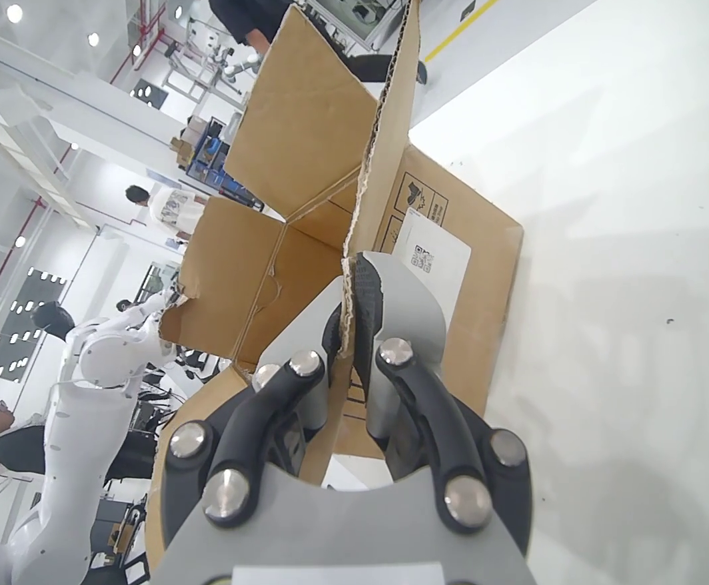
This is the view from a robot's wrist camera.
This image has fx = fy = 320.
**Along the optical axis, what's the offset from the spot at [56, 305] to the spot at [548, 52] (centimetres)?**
-159.0 centimeters

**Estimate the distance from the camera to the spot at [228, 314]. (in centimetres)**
47.1 centimeters

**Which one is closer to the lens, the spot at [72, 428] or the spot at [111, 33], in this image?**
the spot at [72, 428]

